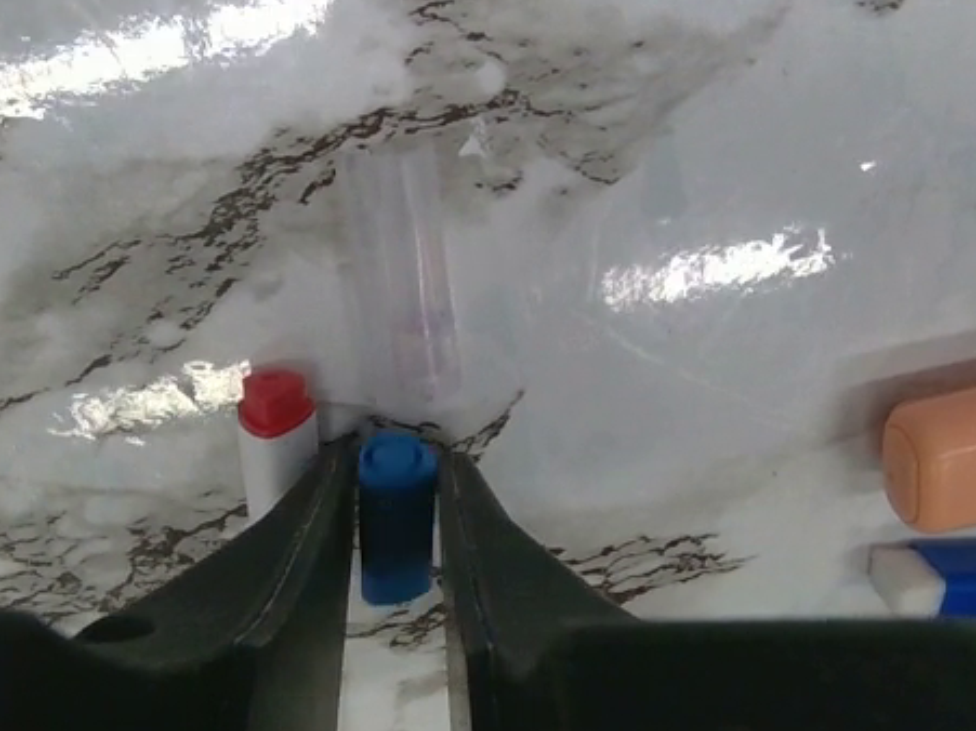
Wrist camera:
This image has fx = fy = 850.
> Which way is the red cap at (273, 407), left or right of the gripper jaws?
Left.
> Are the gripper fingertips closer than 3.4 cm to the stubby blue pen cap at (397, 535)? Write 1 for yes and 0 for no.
1
